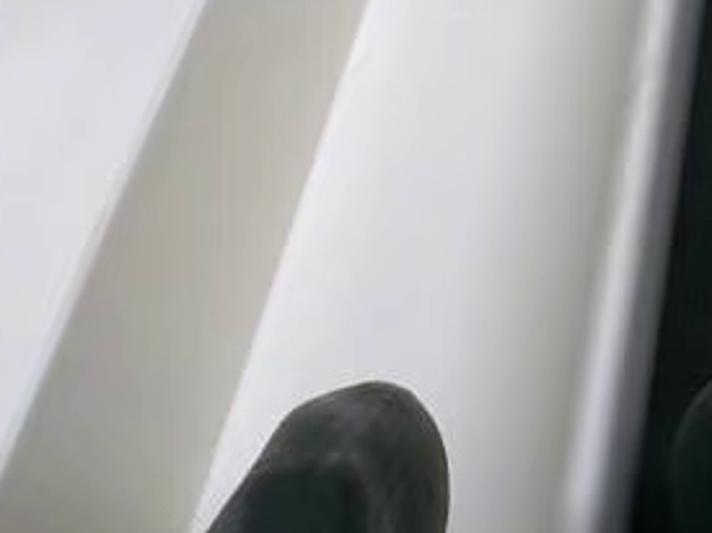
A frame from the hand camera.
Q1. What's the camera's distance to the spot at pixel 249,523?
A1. 0.069 meters

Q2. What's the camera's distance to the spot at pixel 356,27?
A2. 0.214 meters

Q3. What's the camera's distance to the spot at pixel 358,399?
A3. 0.097 meters

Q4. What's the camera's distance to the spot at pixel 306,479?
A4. 0.073 meters

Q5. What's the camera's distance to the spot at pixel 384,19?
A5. 0.213 meters

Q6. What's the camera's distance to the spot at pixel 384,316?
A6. 0.171 meters

